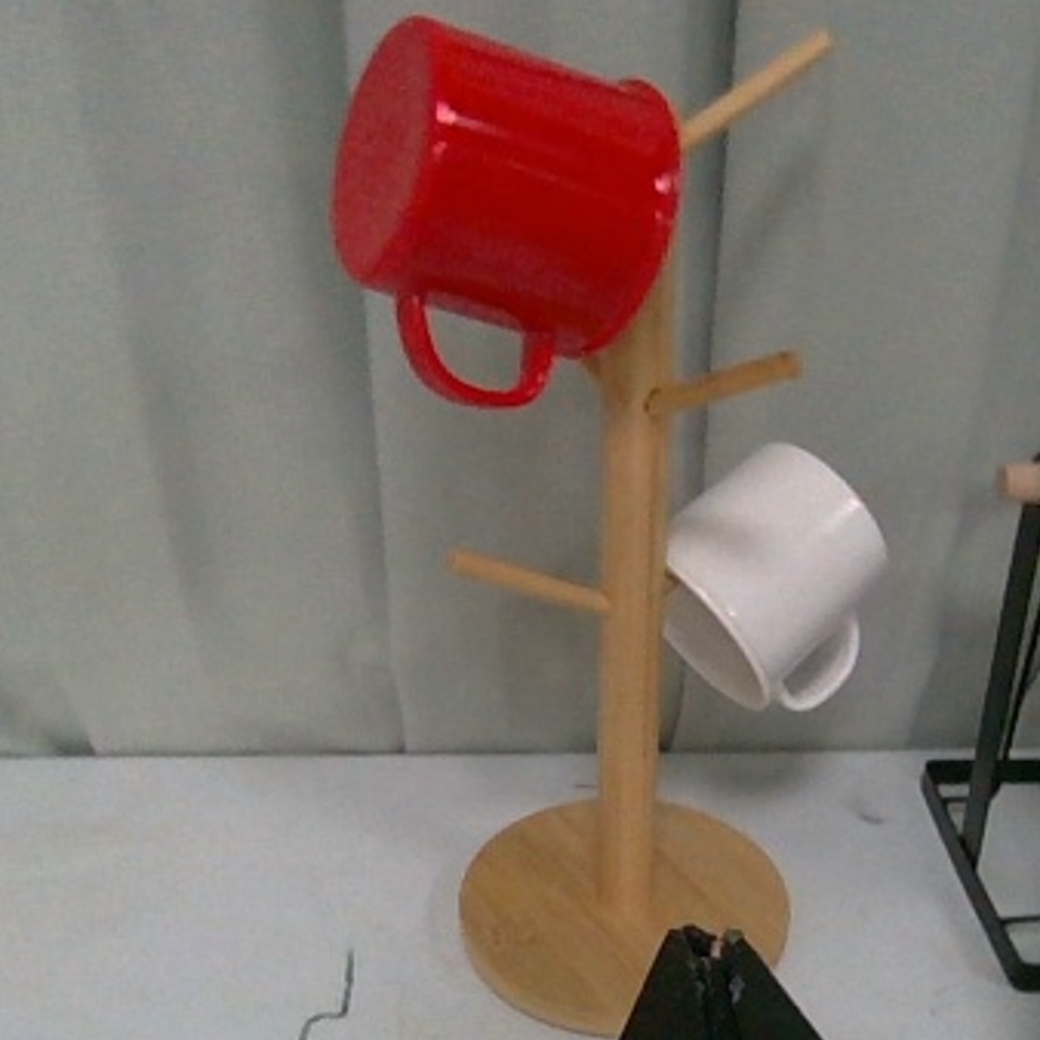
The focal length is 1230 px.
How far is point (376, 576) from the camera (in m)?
0.505
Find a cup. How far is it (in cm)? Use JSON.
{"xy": [503, 192], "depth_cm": 29.1}
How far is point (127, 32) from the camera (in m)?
0.385
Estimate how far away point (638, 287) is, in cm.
31.9
